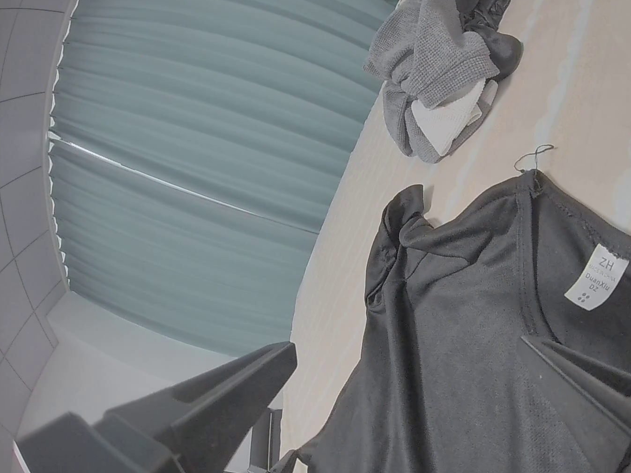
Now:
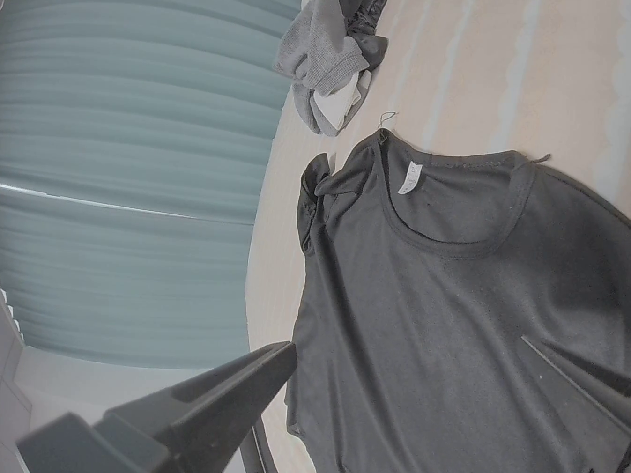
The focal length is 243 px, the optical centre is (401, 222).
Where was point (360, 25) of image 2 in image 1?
[480, 25]
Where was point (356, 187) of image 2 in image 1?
[470, 251]
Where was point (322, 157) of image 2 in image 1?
[417, 189]
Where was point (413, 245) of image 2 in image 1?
hidden
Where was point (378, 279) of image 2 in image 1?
[487, 411]
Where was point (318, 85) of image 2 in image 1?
[424, 92]
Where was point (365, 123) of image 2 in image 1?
[487, 154]
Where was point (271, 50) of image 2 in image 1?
[359, 57]
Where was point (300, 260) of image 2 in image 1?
[361, 307]
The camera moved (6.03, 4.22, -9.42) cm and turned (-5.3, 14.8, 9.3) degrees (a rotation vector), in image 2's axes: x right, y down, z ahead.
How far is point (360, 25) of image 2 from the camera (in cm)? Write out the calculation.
Same point in image 1: (480, 25)
Lens distortion: too large to triangulate
Estimated depth ≈ 32.8 cm
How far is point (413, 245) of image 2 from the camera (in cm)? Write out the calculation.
Same point in image 1: hidden, so can't triangulate
Estimated depth ≈ 20.8 cm
